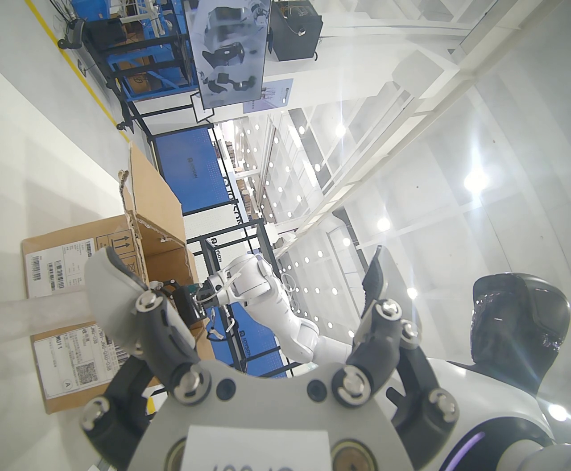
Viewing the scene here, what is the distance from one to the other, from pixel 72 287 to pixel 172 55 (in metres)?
3.176

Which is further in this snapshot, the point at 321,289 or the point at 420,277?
the point at 321,289

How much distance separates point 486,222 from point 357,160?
3.016 metres

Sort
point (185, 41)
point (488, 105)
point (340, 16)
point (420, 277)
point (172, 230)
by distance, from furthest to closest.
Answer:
point (420, 277)
point (488, 105)
point (340, 16)
point (185, 41)
point (172, 230)

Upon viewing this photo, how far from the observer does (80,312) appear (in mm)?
265

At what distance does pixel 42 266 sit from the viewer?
0.882ft

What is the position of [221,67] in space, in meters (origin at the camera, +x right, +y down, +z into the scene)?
(-0.580, -1.928, 2.315)

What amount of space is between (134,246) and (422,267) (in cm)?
641.6

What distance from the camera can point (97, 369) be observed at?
254 millimetres

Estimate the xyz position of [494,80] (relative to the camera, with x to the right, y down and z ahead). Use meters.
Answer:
(4.359, -3.132, 3.696)

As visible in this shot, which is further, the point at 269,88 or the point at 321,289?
the point at 321,289

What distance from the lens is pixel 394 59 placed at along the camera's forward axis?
141.97 inches

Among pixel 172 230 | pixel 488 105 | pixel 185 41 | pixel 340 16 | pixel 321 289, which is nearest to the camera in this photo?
pixel 172 230

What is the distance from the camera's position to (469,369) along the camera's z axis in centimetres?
41.4

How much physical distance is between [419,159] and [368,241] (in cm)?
234.4

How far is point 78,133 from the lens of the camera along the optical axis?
1.608 metres

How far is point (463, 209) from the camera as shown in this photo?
4.445 m

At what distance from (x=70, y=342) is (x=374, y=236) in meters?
6.378

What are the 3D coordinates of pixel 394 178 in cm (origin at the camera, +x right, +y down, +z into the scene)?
(311.8, -157.2, 539.7)

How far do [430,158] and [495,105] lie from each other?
4.772ft

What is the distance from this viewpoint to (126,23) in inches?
86.50

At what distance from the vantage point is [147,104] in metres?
3.131

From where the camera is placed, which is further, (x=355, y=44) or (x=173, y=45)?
(x=355, y=44)
